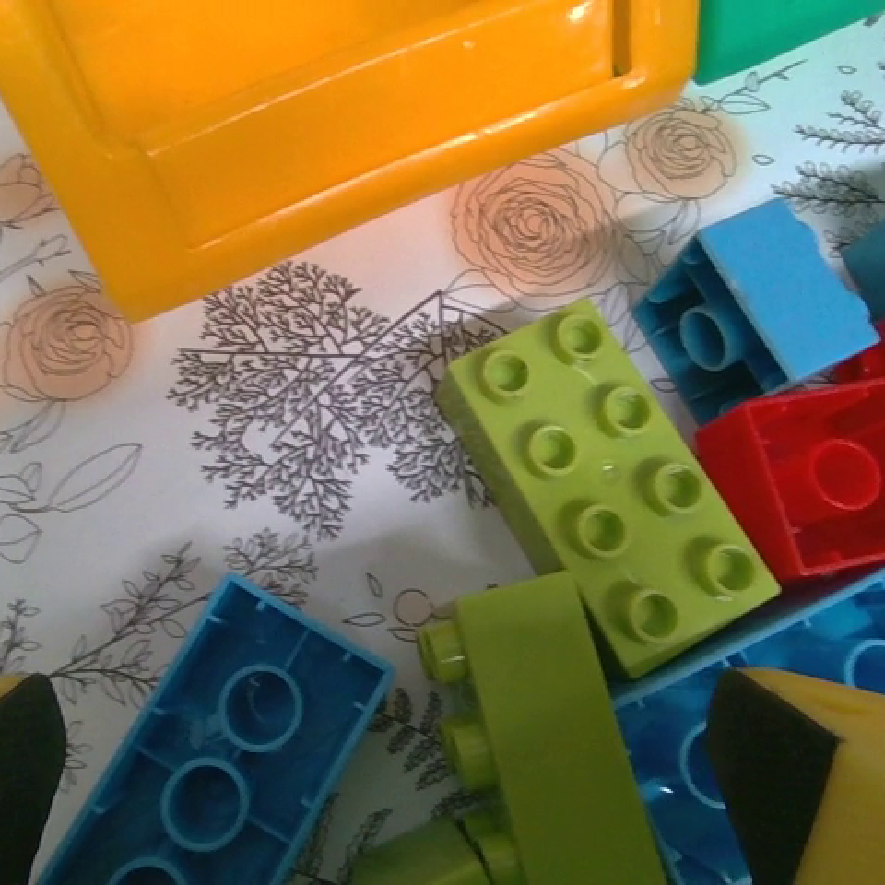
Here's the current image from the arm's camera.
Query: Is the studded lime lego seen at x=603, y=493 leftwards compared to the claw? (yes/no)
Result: No
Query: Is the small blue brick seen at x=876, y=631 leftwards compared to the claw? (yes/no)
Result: No
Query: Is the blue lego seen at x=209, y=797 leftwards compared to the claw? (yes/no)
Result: Yes
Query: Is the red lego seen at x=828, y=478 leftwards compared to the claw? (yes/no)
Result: No
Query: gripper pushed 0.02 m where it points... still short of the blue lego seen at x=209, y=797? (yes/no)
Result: No
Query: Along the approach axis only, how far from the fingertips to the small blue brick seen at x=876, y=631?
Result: Approximately 1.2 in
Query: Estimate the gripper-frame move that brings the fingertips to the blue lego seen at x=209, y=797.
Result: 1.1 in left, then 1.1 in down, then 0.3 in forward
